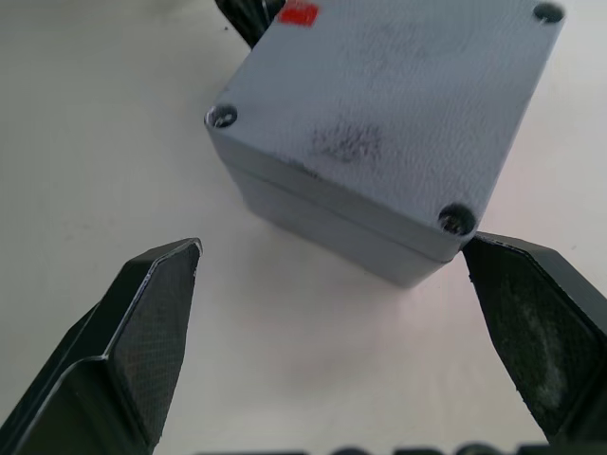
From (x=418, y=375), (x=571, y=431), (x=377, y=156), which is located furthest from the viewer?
(x=418, y=375)

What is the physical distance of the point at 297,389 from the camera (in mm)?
128

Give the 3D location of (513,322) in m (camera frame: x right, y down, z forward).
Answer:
(0.044, 0.021, 0.077)

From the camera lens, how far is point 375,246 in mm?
114

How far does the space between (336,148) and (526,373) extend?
0.207 feet

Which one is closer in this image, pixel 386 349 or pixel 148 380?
pixel 148 380

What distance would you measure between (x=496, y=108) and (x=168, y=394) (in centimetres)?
10.2

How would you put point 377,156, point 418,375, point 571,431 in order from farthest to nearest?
point 418,375 → point 377,156 → point 571,431

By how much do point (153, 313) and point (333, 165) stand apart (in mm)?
51

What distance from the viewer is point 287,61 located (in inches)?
4.07

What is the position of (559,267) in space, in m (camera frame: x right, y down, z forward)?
(0.049, 0.008, 0.071)

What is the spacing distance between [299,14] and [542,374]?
4.32 inches

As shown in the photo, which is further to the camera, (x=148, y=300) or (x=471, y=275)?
(x=471, y=275)

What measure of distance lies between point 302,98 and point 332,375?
93mm

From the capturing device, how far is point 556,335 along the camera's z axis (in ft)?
0.213

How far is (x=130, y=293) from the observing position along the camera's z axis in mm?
67

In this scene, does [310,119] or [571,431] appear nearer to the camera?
[571,431]

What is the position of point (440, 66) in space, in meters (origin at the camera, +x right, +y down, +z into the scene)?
(0.037, -0.042, 0.100)

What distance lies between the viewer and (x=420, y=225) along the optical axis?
85mm

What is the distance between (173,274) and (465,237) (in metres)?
0.065

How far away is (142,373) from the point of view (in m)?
0.065

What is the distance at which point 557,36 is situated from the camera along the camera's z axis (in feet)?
0.336

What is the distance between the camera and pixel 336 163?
0.090 meters
